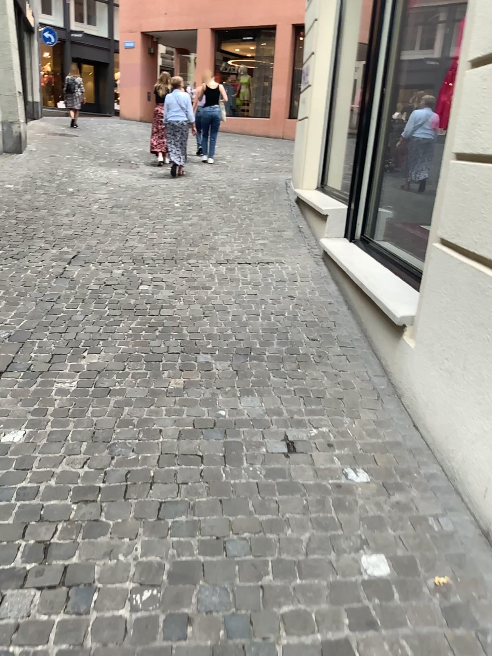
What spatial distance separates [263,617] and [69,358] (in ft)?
6.63

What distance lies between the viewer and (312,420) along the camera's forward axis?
2645mm

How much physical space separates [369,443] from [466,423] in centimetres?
47

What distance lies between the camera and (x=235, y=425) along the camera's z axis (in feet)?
8.43

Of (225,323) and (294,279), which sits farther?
(294,279)

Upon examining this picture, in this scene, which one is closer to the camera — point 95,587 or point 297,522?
point 95,587

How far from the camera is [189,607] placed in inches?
62.4

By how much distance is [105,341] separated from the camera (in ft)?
11.1

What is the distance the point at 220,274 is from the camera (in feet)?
15.2

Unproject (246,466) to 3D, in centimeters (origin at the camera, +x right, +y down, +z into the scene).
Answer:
(0, 61, 227)

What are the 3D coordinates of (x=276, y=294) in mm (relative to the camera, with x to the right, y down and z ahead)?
(249, -205, 4230)

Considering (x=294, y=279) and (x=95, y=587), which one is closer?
(x=95, y=587)

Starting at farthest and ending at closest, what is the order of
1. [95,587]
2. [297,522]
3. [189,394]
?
[189,394], [297,522], [95,587]

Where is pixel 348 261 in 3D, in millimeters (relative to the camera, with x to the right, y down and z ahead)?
(806, -463, 4203)

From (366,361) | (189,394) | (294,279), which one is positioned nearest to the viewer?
(189,394)

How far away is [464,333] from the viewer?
7.29 feet

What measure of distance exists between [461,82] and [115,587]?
7.68 ft

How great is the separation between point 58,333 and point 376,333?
6.69 ft

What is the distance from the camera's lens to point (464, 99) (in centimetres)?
228

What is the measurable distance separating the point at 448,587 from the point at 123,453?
1337 mm

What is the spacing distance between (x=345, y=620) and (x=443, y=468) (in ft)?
3.07

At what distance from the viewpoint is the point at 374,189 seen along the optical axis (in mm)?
4746

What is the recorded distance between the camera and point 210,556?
1.78 m
